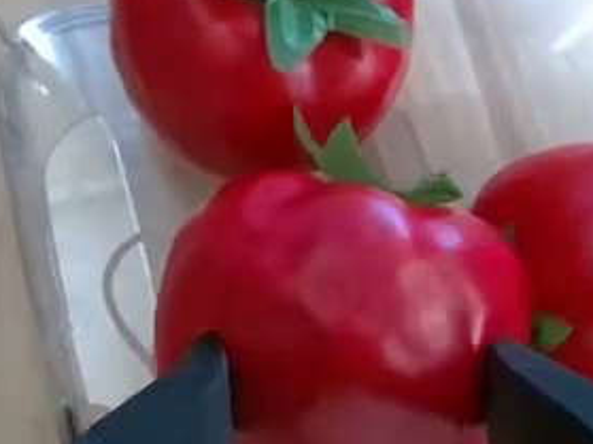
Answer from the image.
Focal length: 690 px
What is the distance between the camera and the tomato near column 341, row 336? 9.4 centimetres
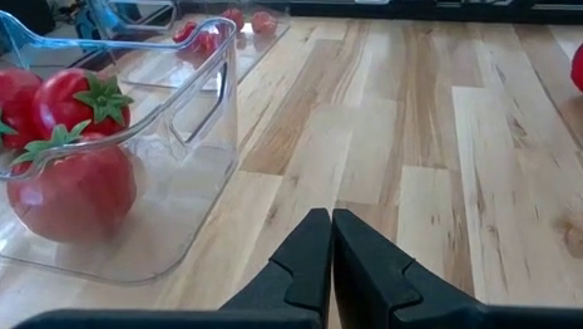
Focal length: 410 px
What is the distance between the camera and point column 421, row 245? 25.1 centimetres
